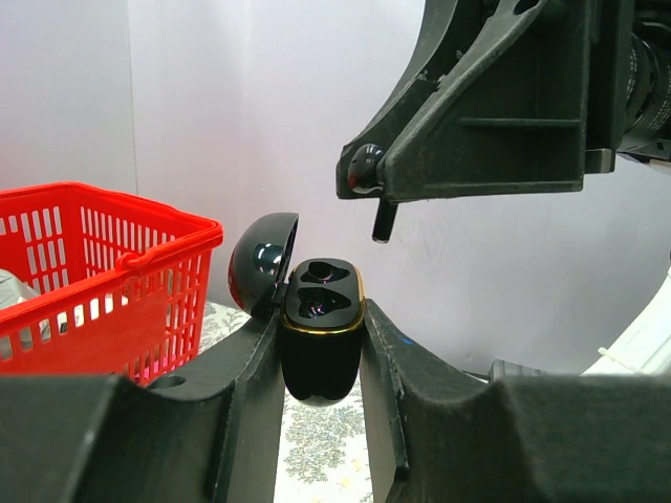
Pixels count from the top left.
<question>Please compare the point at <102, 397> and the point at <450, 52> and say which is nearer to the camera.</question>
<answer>The point at <102, 397></answer>
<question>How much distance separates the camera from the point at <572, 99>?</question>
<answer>Around 142 millimeters</answer>
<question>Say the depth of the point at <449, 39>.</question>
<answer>Around 162 millimeters</answer>
